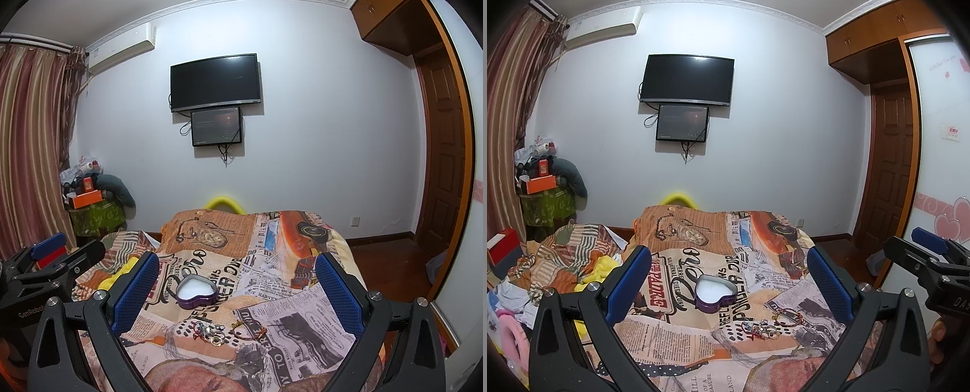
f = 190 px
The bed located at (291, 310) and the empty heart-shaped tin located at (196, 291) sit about 0.8 feet from each other.
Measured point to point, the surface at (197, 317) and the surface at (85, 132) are 7.4 feet apart.
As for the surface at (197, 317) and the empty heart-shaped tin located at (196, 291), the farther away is the empty heart-shaped tin located at (196, 291).
